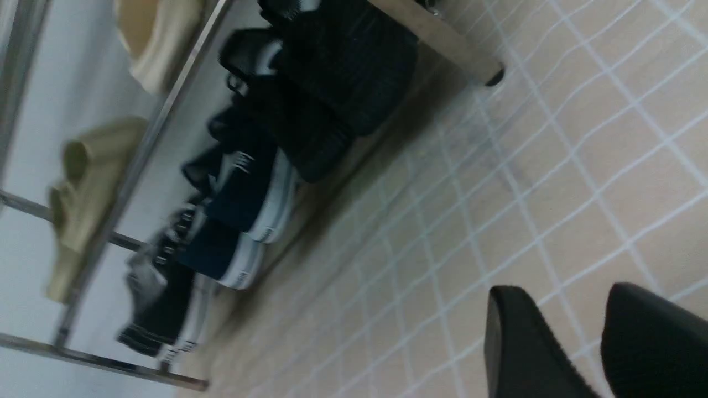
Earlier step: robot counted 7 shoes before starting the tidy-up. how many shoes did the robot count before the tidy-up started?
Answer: 7 shoes
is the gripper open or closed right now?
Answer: It's open, with a gap between the two dark fingers.
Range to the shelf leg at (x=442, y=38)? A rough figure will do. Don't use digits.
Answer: forty centimetres
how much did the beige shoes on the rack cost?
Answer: Can't tell the price of the beige shoes from a photo.
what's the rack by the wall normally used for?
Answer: It's used for storing shoes off the floor.
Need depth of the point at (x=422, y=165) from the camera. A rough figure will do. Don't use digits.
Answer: forty-eight centimetres
